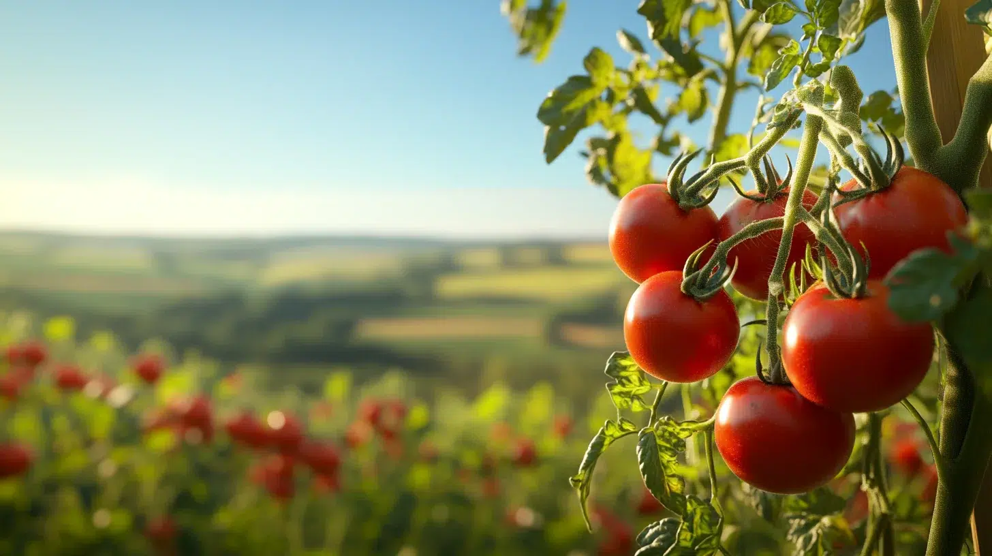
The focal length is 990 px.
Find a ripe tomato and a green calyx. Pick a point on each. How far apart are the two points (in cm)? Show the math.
Ripe tomato: at (853, 349), depth ≈ 38.7 cm
Green calyx: at (875, 170), depth ≈ 41.6 cm
Offset in the image plane ≈ 7.6 cm
Depth offset = 41.6 - 38.7 = 2.9 cm
Straight-line distance = √(offset in the image plane² + depth offset²) = √(7.6² + 2.9²) = 8.1 cm
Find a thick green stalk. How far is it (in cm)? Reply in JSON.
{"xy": [789, 230], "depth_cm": 41.1}
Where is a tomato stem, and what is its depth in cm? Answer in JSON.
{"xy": [928, 440], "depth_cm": 47.1}
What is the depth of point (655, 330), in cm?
44.1
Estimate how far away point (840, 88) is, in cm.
45.3
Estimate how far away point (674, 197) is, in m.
0.484
